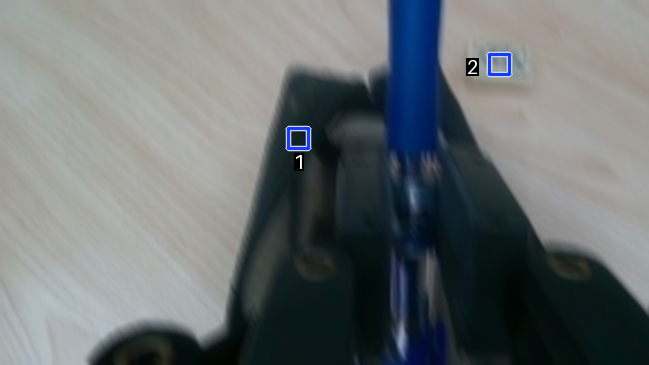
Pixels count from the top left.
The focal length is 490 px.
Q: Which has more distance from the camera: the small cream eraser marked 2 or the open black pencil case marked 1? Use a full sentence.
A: Between the small cream eraser marked 2 and the open black pencil case marked 1, the one that lies farther from the camera is the small cream eraser.
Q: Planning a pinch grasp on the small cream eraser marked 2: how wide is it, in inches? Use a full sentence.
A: The breadth of the small cream eraser marked 2 is about 0.9 inches.
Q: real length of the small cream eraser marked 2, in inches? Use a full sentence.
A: The overall length of the small cream eraser marked 2 works out to 1.3 inches.
